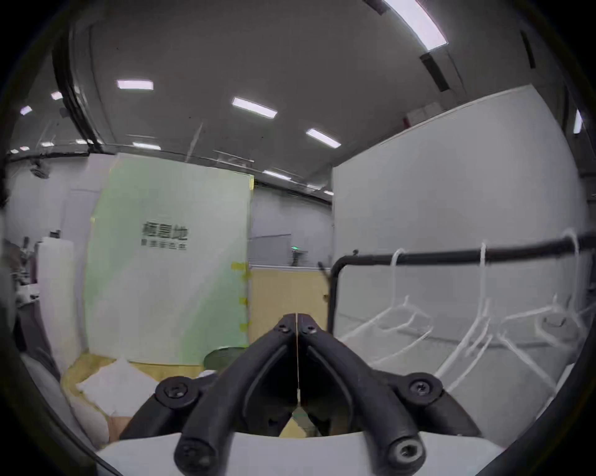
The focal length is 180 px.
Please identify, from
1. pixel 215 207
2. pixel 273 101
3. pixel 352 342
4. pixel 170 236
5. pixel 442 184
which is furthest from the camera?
pixel 273 101

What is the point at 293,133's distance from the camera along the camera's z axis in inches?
188.50

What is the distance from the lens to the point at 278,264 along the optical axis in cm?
221.7

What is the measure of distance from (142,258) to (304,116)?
16.281 ft

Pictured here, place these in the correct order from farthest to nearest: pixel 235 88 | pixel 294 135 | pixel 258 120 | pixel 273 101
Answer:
pixel 294 135 → pixel 258 120 → pixel 273 101 → pixel 235 88

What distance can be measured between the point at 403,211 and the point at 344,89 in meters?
4.305

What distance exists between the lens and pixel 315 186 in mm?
7104

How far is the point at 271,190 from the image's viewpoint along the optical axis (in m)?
6.287

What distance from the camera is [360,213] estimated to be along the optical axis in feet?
2.612

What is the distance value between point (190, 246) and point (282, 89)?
14.037ft

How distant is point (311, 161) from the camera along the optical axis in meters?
6.241

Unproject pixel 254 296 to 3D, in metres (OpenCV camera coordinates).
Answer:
(-0.302, 0.404, 1.162)

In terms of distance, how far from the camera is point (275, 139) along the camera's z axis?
16.696 ft

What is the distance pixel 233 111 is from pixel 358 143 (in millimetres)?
3979

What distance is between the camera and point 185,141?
4.648 meters

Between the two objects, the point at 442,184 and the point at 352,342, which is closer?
the point at 442,184

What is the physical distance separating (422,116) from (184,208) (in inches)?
201.90

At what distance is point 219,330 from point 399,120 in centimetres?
585.0

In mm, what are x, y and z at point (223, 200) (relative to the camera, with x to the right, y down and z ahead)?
(-539, -276, 1176)

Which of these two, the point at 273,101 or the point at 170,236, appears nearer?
the point at 170,236

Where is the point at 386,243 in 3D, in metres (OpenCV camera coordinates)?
(0.355, 0.022, 0.658)

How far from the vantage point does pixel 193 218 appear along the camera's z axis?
1.029 meters

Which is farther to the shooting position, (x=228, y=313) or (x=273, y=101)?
(x=273, y=101)
